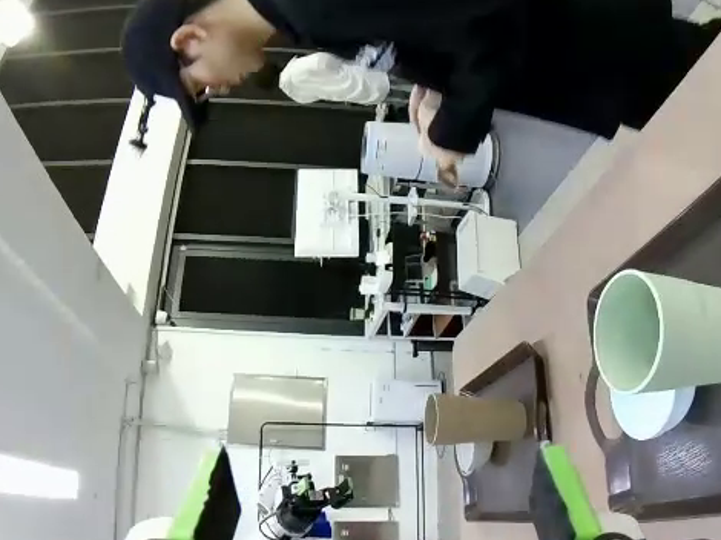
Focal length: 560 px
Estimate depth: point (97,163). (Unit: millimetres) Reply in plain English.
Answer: Point (97,163) has a depth from the camera of 3900 mm.
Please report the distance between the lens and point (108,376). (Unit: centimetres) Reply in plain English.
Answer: The camera is separated from point (108,376) by 313.1 cm.
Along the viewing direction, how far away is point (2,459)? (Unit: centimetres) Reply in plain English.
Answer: In this image, the depth of point (2,459) is roughly 188.6 cm.
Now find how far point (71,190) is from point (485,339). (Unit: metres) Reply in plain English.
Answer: Between point (485,339) and point (71,190), the distance is 3.710 m.
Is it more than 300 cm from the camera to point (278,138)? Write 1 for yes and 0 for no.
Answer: 1
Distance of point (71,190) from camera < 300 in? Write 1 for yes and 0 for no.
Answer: 1
